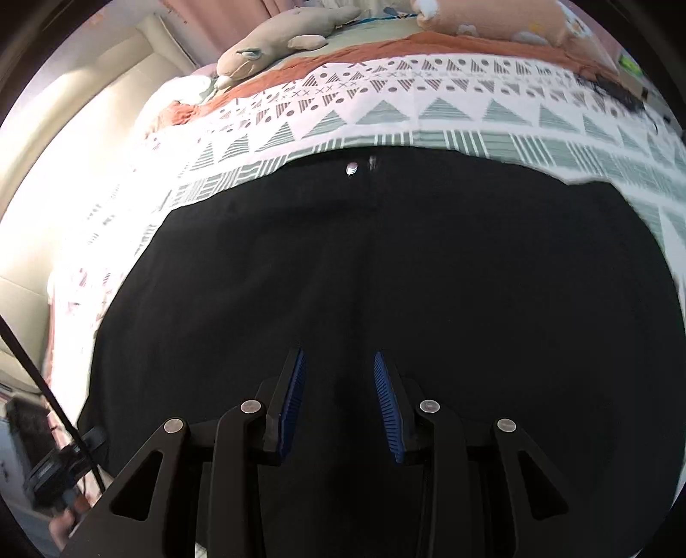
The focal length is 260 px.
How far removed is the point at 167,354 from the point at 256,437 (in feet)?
0.57

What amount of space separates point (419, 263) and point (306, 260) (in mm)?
82

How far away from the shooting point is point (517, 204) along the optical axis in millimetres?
174

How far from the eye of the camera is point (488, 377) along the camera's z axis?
0.13m

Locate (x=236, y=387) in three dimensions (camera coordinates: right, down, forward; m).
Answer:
(-0.070, 0.065, 0.166)

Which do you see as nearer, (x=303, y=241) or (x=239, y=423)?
(x=239, y=423)

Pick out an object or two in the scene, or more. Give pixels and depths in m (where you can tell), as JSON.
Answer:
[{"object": "black cloth", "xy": [386, 266], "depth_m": 0.180}, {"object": "small silver button", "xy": [352, 168]}]

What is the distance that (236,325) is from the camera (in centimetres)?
18.8

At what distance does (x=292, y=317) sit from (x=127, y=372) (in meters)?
0.19

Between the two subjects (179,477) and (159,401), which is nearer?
(179,477)

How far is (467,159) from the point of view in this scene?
208 millimetres

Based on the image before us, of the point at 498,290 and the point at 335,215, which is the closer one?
the point at 498,290

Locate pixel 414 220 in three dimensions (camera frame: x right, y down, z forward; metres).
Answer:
(0.055, -0.052, 0.192)

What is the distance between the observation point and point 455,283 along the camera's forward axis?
0.16 meters

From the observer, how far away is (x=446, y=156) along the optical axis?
0.22 meters

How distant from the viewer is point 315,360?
16.1 centimetres

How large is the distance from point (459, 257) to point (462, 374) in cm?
7.8

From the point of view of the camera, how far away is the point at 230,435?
0.213ft
